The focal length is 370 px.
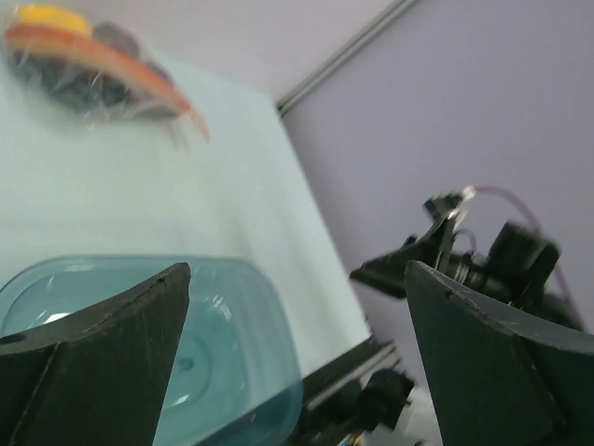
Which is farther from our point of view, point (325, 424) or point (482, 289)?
point (325, 424)

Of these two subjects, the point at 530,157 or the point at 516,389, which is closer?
the point at 516,389

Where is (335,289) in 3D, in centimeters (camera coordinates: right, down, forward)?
(8.9, 15.4, 84.6)

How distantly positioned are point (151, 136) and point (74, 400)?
0.617 meters

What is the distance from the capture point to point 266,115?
3.151 feet

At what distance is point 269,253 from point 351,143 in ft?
1.296

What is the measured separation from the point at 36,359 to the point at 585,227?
0.872 meters

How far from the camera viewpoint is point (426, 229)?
2.812 feet

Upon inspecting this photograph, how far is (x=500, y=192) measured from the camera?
76.9 cm

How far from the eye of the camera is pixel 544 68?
0.716m

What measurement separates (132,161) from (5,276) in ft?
0.808

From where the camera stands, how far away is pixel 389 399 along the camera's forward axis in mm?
562

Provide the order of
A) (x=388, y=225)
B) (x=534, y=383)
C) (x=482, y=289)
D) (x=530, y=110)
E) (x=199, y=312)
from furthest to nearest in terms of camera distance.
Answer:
(x=388, y=225)
(x=530, y=110)
(x=199, y=312)
(x=482, y=289)
(x=534, y=383)

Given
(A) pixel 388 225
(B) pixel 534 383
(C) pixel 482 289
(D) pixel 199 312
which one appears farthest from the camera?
(A) pixel 388 225

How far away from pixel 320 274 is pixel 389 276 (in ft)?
1.293

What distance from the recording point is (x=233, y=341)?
0.567 m

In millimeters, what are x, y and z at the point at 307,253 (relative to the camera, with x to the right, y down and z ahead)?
(23, 68, 826)

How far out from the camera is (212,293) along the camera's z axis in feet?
1.861

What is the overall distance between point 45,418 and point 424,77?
0.922m

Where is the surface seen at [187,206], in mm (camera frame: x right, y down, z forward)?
(-185, -28, 620)

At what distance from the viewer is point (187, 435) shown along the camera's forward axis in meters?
0.454

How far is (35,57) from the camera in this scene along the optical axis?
1.565 feet
